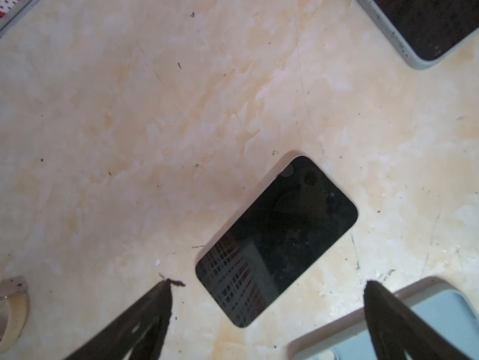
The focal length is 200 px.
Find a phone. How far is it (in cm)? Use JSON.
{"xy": [302, 213], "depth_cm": 17.0}
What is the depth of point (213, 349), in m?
0.193
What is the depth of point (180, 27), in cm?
20.1
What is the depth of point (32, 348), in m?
0.233
